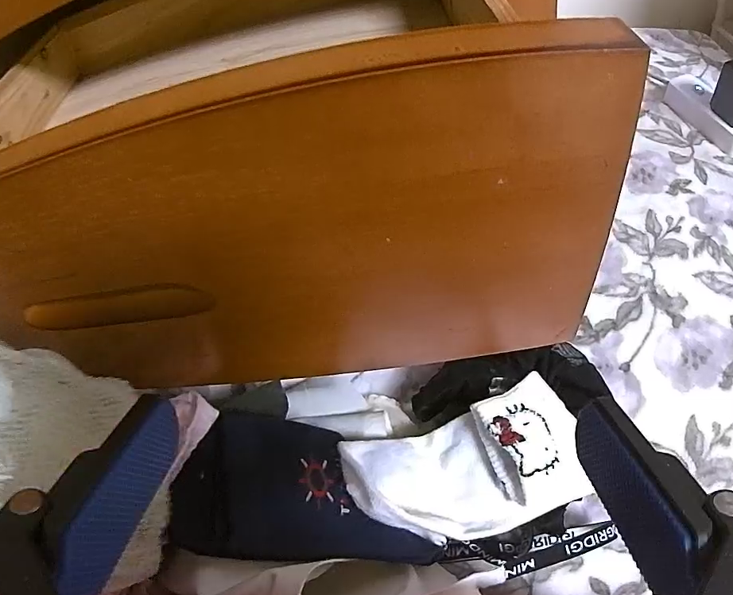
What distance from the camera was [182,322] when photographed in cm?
18.8

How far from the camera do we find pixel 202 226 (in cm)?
14.4

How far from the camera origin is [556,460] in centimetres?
24.2

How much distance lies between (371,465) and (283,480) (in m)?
0.047

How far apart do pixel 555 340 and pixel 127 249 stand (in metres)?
0.182

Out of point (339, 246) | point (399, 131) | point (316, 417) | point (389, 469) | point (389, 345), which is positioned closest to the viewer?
point (399, 131)

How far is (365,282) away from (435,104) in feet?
0.242

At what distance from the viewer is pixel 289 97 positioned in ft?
0.354

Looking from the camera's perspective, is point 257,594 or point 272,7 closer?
point 257,594

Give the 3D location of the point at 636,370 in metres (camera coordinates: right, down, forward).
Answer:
(0.194, 0.057, 0.313)

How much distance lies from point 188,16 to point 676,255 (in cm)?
47.0

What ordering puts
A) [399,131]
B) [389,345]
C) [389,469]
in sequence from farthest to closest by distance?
[389,469], [389,345], [399,131]

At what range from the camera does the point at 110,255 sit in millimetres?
152

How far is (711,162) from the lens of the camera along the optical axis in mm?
403

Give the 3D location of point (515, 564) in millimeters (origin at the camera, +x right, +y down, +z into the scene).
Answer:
(78, 144, 225)

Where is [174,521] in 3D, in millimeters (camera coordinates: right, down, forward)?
(-87, 104, 196)

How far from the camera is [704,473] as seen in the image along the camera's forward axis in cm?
25.9

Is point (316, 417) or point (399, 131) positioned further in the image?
point (316, 417)

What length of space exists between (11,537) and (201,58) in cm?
37.5

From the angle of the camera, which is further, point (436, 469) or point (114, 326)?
point (436, 469)

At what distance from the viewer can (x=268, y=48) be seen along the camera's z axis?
0.327 meters

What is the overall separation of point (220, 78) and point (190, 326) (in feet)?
0.360

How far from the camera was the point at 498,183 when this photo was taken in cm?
13.4
